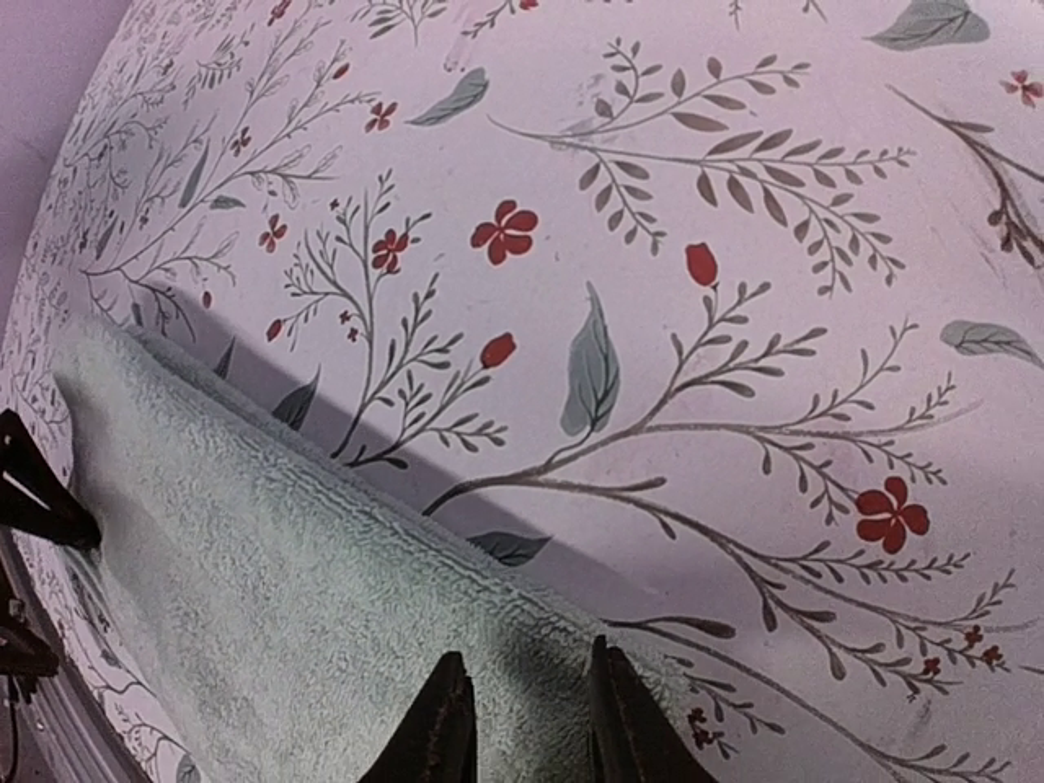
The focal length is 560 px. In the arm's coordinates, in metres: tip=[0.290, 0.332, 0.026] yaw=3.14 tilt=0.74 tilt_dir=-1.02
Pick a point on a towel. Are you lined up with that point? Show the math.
Towel: at (284, 602)
Spot straight below the gripper: (560, 652)
Error right in the picture ≈ -0.085 m
Error up in the picture ≈ 0.001 m
Picture right, in the arm's axes = (cos(yaw), sin(yaw)) = (cos(3.14), sin(3.14)) = (-1.000, 0.002)
Picture up, in the arm's axes = (-sin(yaw), cos(yaw)) = (-0.002, -1.000)
Move = error right · picture right + error up · picture up = -0.085 · (-1.000, 0.002) + 0.001 · (-0.002, -1.000) = (0.085, -0.001) m
Target = tip + move = (0.290, 0.332) + (0.085, -0.001) = (0.375, 0.331) m
Distance to move = √(0.085² + (-0.001)²) = 0.085 m
Lined up (within 0.02 m)? 0.085 ≥ 0.02, so no
